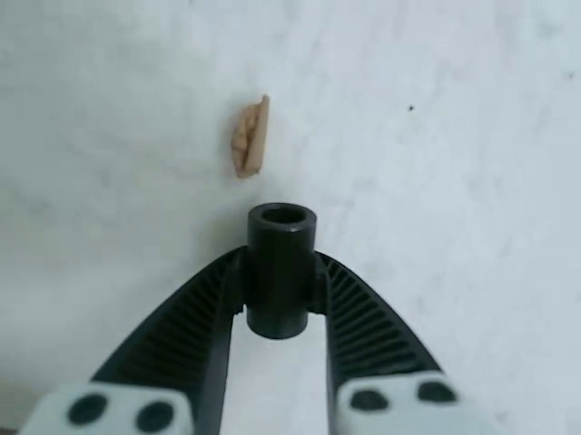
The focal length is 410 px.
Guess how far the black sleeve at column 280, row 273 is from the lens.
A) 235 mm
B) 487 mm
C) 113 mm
C) 113 mm
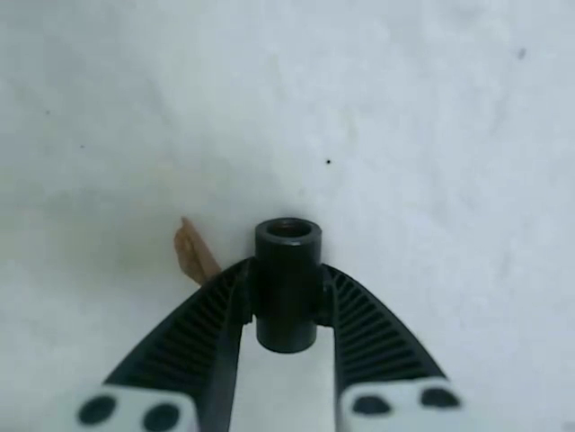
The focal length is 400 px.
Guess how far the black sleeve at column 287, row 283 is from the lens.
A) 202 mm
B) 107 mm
B) 107 mm
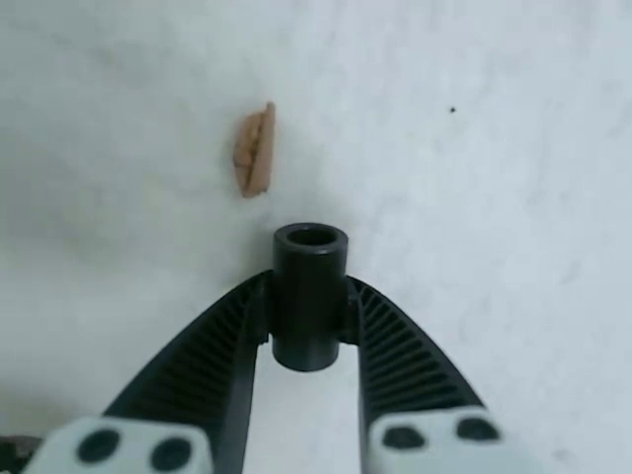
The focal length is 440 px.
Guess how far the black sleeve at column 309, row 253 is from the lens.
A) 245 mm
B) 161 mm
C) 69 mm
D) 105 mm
D) 105 mm
